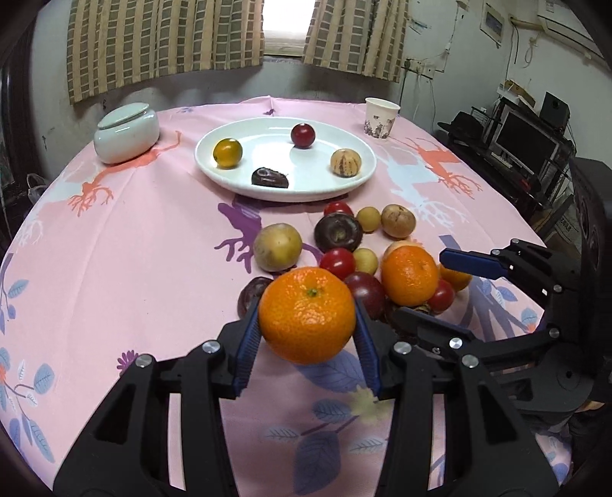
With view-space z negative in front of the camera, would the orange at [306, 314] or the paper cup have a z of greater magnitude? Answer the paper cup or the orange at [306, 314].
the paper cup
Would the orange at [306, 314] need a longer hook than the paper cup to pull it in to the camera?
no
